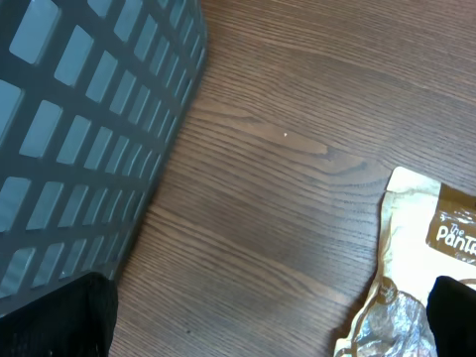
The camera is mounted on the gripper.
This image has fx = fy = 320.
What's the depth of the tan Pantree snack pouch in this frame?

27.4 centimetres

In the eye-in-hand camera, how far vertically is the grey lattice basket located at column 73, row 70 from the gripper's approach line?

Up: 5.2 centimetres

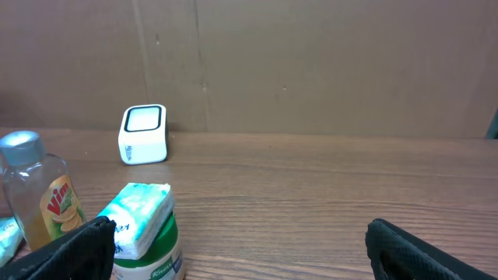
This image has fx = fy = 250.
What's the depth of the bottle located at column 40, row 194 in this frame?

25.2 centimetres

